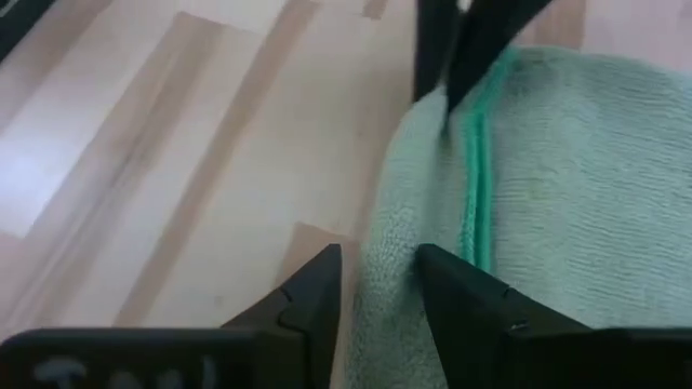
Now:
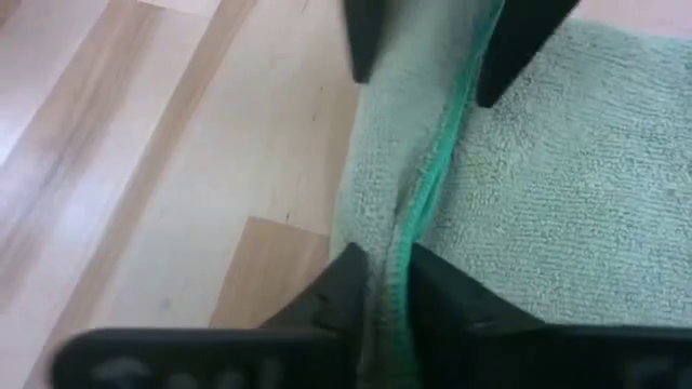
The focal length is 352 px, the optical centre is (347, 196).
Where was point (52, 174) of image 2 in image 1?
[119, 173]
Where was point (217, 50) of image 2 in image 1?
[273, 64]
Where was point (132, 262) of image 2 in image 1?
[188, 259]
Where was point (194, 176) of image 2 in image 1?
[247, 182]
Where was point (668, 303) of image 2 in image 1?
out of view
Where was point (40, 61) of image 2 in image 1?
[113, 69]
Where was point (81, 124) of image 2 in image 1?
[146, 128]
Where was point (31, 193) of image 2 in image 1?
[100, 190]
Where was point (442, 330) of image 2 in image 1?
on the gripper
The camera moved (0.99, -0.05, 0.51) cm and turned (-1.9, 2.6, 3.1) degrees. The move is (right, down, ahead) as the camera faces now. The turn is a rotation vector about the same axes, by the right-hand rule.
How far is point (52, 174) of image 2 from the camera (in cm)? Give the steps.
Match in image 1: (119, 173)
Lens distortion: small
Corrected for the turn = (119, 173) rotated by (1.9, -2.6, -3.1) degrees = (94, 174)
Parallax in x = 94 - 52 = 42 px
Pixels from centre = 94 - 347 = -253 px
Depth = (focal length · move right - pixels from centre · move ahead) / parallax = (352 · 0.99 - (-253) · 0.51) / 42 = (348.48 - (-129.03)) / 42 = 477.51 / 42 = 11.4 cm
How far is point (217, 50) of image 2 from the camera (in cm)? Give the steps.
Match in image 1: (273, 64)
Lens distortion: small
Corrected for the turn = (273, 64) rotated by (1.9, -2.6, -3.1) degrees = (248, 54)
Parallax in x = 248 - 217 = 31 px
Pixels from centre = 248 - 347 = -99 px
Depth = (focal length · move right - pixels from centre · move ahead) / parallax = (352 · 0.99 - (-99) · 0.51) / 31 = (348.48 - (-50.49)) / 31 = 398.97 / 31 = 12.9 cm
